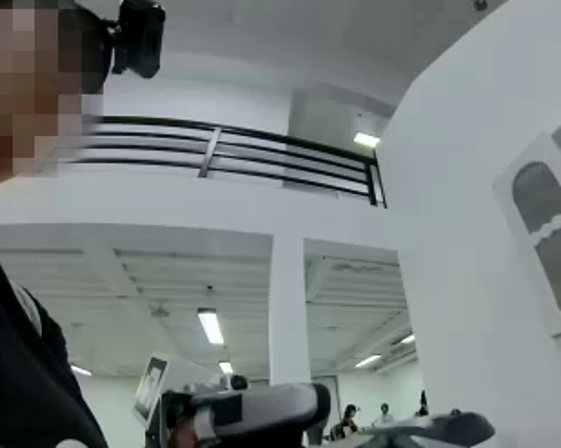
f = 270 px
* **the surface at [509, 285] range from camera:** 93 centimeters
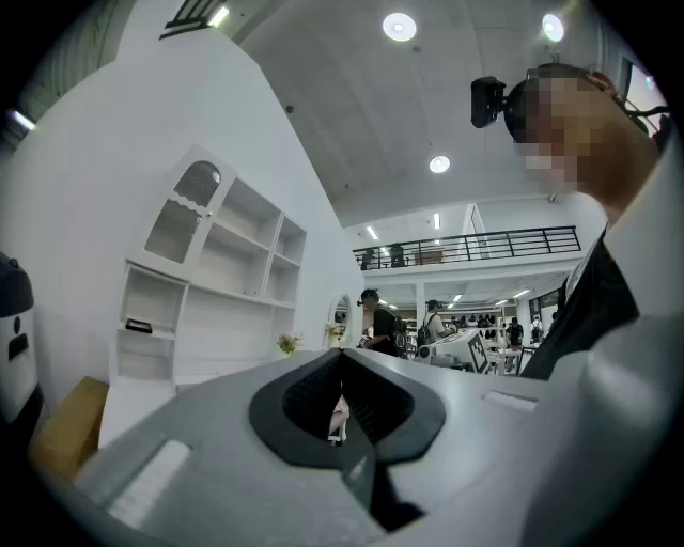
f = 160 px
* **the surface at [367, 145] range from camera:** 408 centimeters
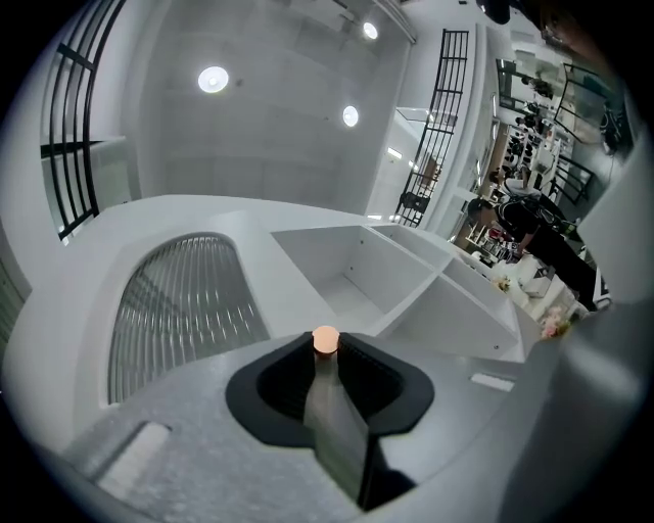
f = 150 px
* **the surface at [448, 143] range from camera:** 280 centimeters
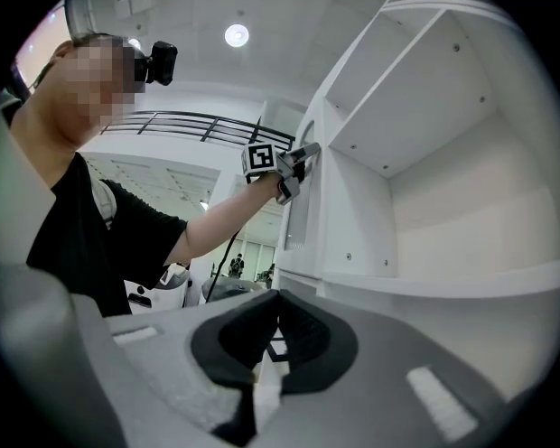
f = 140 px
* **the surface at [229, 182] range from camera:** 176 centimeters
